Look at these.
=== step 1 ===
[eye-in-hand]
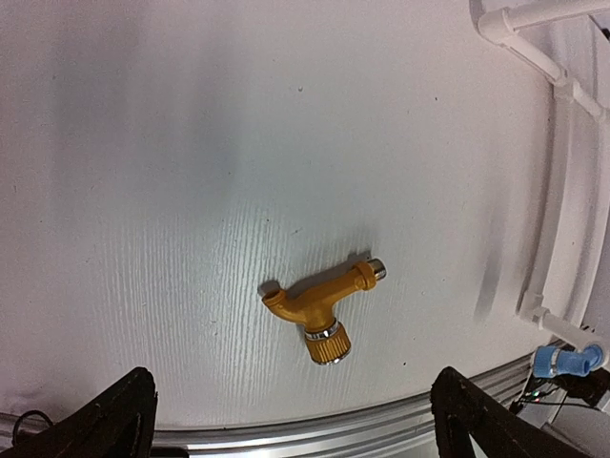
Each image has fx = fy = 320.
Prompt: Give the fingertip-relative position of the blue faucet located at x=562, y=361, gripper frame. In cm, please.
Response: 29.4 right, 15.9 down, 10.2 forward

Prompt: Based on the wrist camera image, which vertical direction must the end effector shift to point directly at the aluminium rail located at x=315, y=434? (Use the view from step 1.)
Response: down

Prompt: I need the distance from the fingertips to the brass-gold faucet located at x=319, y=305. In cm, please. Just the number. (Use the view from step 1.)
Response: 17.6

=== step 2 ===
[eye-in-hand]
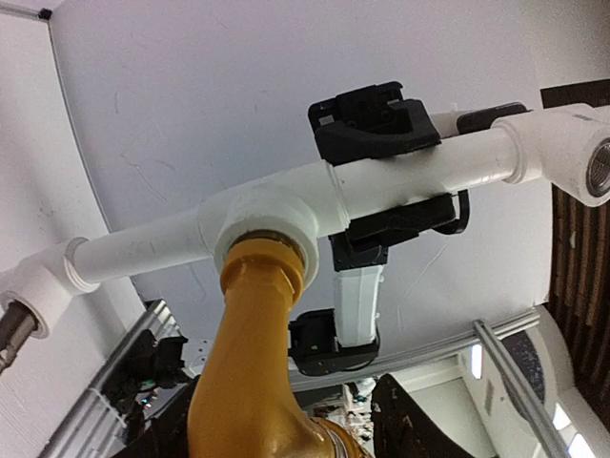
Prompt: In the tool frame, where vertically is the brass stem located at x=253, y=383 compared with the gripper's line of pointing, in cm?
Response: 2.9 up

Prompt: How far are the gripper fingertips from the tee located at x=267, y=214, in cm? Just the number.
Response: 6.0

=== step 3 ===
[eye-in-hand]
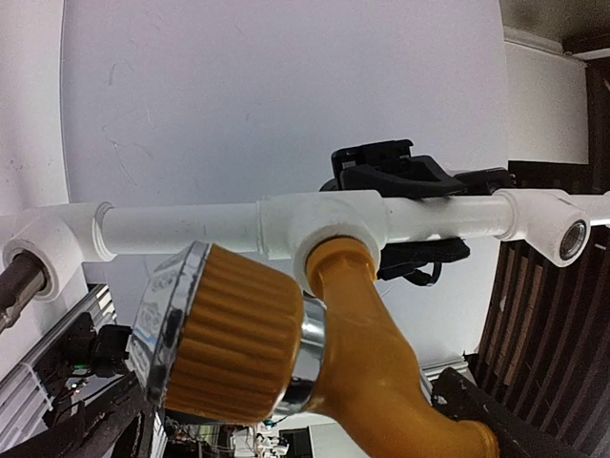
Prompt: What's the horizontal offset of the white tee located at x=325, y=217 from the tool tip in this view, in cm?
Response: 1.1 right

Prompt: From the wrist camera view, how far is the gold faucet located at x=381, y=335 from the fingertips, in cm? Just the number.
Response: 3.3

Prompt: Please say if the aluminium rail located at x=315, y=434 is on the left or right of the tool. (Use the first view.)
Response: right

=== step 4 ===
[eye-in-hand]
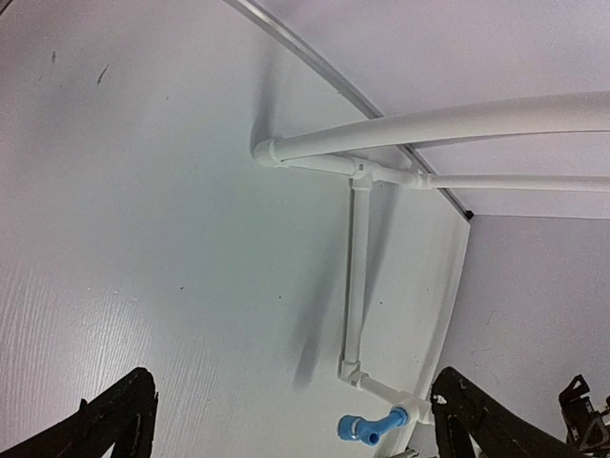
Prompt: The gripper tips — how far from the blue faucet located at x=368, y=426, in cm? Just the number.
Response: 34.9

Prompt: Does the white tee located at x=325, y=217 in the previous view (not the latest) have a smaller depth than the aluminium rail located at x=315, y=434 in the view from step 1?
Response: yes

